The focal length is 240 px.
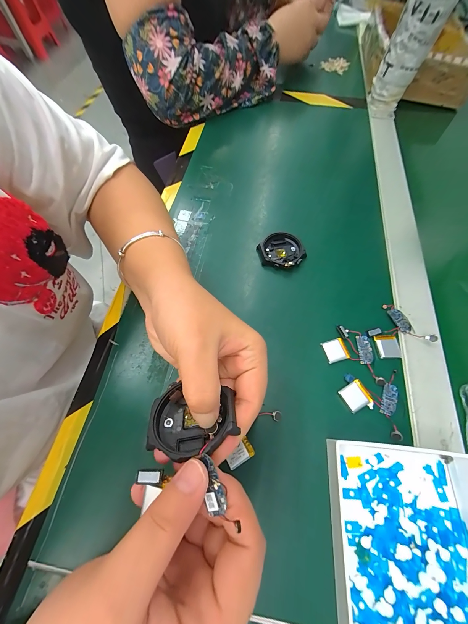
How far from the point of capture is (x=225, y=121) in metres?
0.419

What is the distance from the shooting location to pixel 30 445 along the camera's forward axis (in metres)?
0.204

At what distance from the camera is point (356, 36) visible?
0.570m

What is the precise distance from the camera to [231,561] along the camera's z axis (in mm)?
105

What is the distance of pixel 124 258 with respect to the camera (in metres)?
0.204

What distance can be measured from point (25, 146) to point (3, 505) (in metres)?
0.350

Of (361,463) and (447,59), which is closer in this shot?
(361,463)

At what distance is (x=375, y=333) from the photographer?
0.240 meters

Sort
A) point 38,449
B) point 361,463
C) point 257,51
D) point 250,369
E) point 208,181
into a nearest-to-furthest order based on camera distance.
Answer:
point 250,369 → point 361,463 → point 38,449 → point 208,181 → point 257,51

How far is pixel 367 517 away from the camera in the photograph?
17.7cm

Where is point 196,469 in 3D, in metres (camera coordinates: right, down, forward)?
(-0.018, 0.076, 0.113)

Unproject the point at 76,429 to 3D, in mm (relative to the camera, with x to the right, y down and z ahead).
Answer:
(-136, 102, 204)

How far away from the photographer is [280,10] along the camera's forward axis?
1.446 ft

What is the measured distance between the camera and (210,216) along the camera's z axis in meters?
0.312

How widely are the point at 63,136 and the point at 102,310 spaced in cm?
24.7

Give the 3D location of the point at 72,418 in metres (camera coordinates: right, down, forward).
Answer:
(-0.142, 0.093, 0.207)

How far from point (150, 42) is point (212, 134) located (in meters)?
0.134

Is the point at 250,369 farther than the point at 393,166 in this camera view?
No

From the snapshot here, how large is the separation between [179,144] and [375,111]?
0.400 metres

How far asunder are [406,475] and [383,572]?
65 mm

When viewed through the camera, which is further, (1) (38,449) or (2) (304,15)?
(2) (304,15)

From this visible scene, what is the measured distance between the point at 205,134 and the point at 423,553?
1.872 feet

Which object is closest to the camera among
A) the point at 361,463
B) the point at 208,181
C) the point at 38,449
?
the point at 361,463
